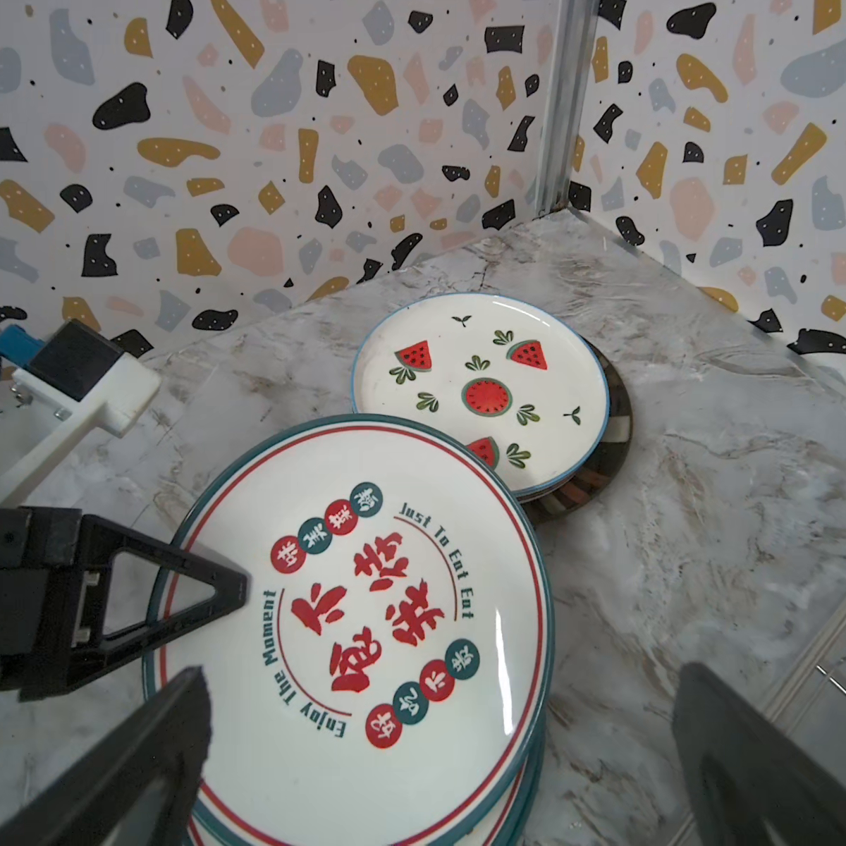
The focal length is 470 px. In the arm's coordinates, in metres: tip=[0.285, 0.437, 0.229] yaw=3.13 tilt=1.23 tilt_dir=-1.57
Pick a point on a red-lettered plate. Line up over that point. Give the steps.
Red-lettered plate: pixel (364, 622)
Going straight down, the gripper lands at: (448, 813)
Gap right in the picture ~ -0.044 m
Gap up in the picture ~ 0.069 m
Picture right, in the arm's axes = (cos(yaw), sin(yaw)) = (cos(3.13), sin(3.13)) = (-1.000, 0.012)
Picture up, in the arm's axes = (-sin(yaw), cos(yaw)) = (-0.012, -1.000)
Move = gap right * picture right + gap up * picture up = -0.044 * (-1.000, 0.012) + 0.069 * (-0.012, -1.000) = (0.043, -0.070) m
Target = tip + move = (0.285, 0.437) + (0.043, -0.070) = (0.328, 0.367) m
Distance to move = sqrt(0.043**2 + (-0.070)**2) = 0.082 m
Lined up before the move (within 0.02 m)? 0.082 >= 0.02, so no
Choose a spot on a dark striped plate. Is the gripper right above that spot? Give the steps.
Dark striped plate: pixel (604, 455)
Going straight down, the gripper lands at: (448, 813)
Gap right in the picture ~ 0.117 m
Gap up in the picture ~ 0.203 m
Picture right, in the arm's axes = (cos(yaw), sin(yaw)) = (cos(3.13), sin(3.13)) = (-1.000, 0.012)
Picture up, in the arm's axes = (-sin(yaw), cos(yaw)) = (-0.012, -1.000)
Move = gap right * picture right + gap up * picture up = 0.117 * (-1.000, 0.012) + 0.203 * (-0.012, -1.000) = (-0.119, -0.202) m
Target = tip + move = (0.285, 0.437) + (-0.119, -0.202) = (0.166, 0.235) m
Distance to move = sqrt((-0.119)**2 + (-0.202)**2) = 0.234 m
Lined up (within 0.02 m)? 0.234 >= 0.02, so no
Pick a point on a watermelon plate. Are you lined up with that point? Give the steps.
Watermelon plate: pixel (481, 388)
Going straight down, the gripper lands at: (448, 813)
Gap right in the picture ~ 0.025 m
Gap up in the picture ~ 0.260 m
Picture right, in the arm's axes = (cos(yaw), sin(yaw)) = (cos(3.13), sin(3.13)) = (-1.000, 0.012)
Picture up, in the arm's axes = (-sin(yaw), cos(yaw)) = (-0.012, -1.000)
Move = gap right * picture right + gap up * picture up = 0.025 * (-1.000, 0.012) + 0.260 * (-0.012, -1.000) = (-0.028, -0.260) m
Target = tip + move = (0.285, 0.437) + (-0.028, -0.260) = (0.257, 0.177) m
Distance to move = sqrt((-0.028)**2 + (-0.260)**2) = 0.262 m
Lined up (within 0.02 m)? 0.262 >= 0.02, so no
